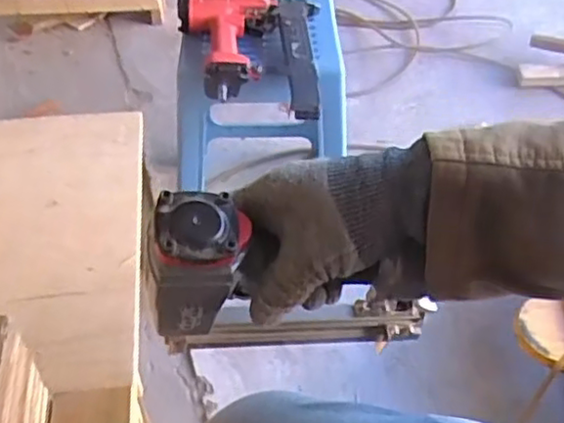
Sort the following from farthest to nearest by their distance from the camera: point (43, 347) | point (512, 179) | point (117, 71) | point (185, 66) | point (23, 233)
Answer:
point (117, 71) → point (185, 66) → point (23, 233) → point (43, 347) → point (512, 179)

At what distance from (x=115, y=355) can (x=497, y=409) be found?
0.919 m

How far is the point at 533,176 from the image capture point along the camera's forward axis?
0.390 metres

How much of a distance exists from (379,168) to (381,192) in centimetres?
1.4

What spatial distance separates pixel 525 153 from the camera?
397mm

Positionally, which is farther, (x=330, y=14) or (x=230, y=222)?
(x=330, y=14)

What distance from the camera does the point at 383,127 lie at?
1.650m

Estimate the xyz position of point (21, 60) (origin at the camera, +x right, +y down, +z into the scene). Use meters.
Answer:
(-0.702, -0.405, 1.790)

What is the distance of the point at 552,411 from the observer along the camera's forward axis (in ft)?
3.644

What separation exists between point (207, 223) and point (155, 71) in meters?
1.390

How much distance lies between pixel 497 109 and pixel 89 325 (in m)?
1.365

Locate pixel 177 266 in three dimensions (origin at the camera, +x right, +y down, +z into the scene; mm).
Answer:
(-62, 33, 397)

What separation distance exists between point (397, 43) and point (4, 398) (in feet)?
5.162

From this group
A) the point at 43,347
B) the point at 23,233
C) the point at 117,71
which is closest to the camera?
the point at 43,347

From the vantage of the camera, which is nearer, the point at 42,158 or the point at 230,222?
the point at 230,222

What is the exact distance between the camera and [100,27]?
1.829 meters

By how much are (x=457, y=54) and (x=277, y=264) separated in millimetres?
1445

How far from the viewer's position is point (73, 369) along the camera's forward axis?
0.548 metres

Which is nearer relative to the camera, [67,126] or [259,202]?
[259,202]

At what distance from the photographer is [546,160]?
1.290 ft

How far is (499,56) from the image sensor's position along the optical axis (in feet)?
5.608

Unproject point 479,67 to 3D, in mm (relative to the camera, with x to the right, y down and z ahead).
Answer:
(485, -355, 1708)

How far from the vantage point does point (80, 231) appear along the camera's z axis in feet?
2.126
